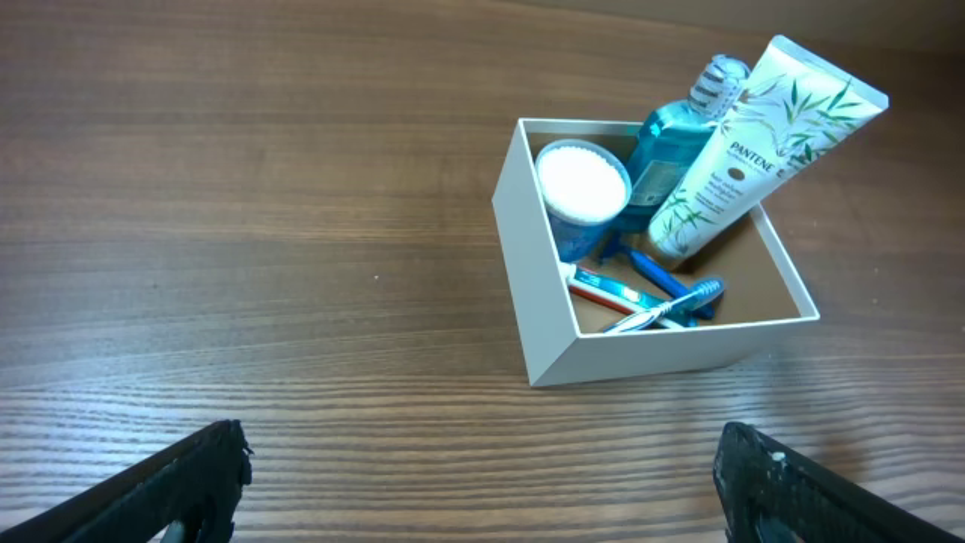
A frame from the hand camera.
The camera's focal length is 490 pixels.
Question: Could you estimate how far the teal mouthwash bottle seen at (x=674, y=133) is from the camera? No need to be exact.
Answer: 37 cm

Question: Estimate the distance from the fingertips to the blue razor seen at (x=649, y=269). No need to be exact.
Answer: 38 cm

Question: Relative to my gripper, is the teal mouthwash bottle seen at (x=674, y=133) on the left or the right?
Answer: Right

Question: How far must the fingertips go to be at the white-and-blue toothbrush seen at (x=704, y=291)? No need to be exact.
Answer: 37 cm

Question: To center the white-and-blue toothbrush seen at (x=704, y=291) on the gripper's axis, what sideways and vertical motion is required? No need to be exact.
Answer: Right by 19 cm and down by 12 cm

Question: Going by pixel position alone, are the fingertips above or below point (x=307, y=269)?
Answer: Below

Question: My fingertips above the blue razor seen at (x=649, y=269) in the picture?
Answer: No

